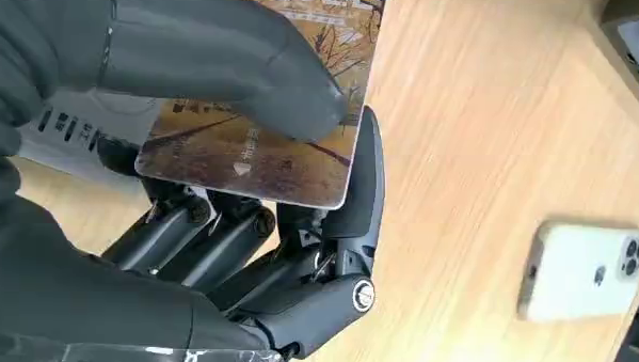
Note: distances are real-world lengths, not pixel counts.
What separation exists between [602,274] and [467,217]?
169 millimetres

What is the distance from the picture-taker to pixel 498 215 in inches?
12.32

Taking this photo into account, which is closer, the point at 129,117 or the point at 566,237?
the point at 129,117

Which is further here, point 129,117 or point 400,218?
point 400,218

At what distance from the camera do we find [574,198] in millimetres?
353

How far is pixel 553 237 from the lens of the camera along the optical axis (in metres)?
0.33

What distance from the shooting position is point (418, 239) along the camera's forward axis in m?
0.28

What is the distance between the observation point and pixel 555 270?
34.1 centimetres

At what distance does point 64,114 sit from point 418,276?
8.35 inches

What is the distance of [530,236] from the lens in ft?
1.10

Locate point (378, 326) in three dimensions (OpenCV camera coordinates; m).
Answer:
(0.036, 0.089, 0.280)

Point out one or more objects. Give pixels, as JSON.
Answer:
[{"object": "card", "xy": [280, 164]}]

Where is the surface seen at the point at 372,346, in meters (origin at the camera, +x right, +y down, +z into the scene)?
(0.033, 0.102, 0.282)

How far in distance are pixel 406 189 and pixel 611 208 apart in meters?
0.23

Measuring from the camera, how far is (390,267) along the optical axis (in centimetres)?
27.3

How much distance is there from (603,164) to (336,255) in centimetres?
32.7

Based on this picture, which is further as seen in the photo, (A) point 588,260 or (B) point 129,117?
(A) point 588,260

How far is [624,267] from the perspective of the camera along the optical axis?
388mm
